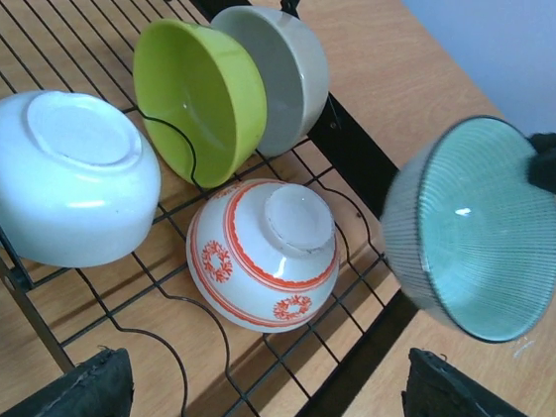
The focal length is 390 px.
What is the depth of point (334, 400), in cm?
23.7
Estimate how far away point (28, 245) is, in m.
0.197
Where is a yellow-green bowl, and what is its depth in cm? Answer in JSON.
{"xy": [197, 79], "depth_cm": 29.4}
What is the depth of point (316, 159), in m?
0.396
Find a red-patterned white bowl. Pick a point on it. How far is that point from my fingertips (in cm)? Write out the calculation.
Where the fingertips would meet: pixel (265, 372), depth ≈ 9.5 cm
Red-patterned white bowl: pixel (263, 260), depth ≈ 22.7 cm
Forward = object depth - fingertip depth = 22.7 - 9.5 = 13.2 cm
Right of the fingertips ≈ -0.1 cm
Down from the fingertips ≈ -1.9 cm
Distance = √(forward² + right² + down²) = √(13.2² + (-0.1)² + (-1.9)²) = 13.3 cm
